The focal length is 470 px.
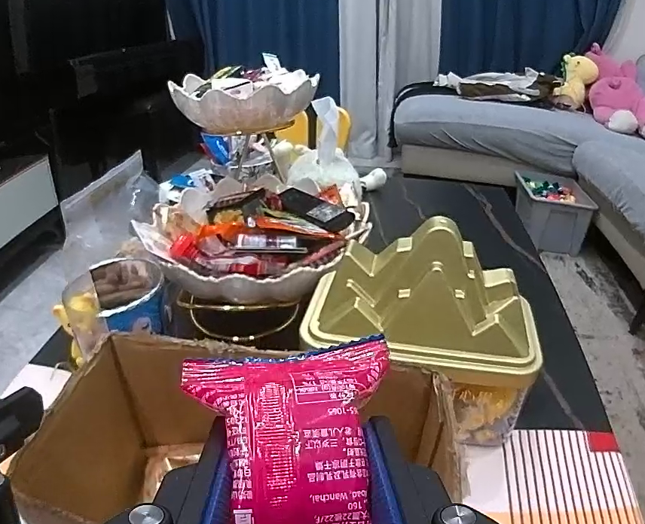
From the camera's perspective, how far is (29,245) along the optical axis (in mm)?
1548

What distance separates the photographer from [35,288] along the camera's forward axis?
140.2 cm

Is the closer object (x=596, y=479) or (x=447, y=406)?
(x=447, y=406)

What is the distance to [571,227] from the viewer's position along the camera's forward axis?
4.956 feet

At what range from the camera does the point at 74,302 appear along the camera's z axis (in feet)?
1.377

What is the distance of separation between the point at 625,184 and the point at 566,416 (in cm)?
112.8

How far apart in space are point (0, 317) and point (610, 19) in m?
3.243

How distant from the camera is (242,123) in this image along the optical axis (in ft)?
1.764

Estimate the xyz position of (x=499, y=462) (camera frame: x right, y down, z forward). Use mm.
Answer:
(164, 180, 375)

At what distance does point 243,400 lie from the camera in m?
0.105

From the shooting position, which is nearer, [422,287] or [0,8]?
[422,287]

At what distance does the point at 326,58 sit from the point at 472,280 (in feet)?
7.628

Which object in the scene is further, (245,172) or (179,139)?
(179,139)

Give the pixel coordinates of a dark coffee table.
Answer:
(454, 209)

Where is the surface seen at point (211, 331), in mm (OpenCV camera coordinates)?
(-133, 82, 541)

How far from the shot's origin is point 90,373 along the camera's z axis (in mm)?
274

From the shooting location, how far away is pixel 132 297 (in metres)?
0.419

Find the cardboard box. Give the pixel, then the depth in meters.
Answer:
(97, 418), 0.281 meters

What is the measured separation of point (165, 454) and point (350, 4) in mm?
2459
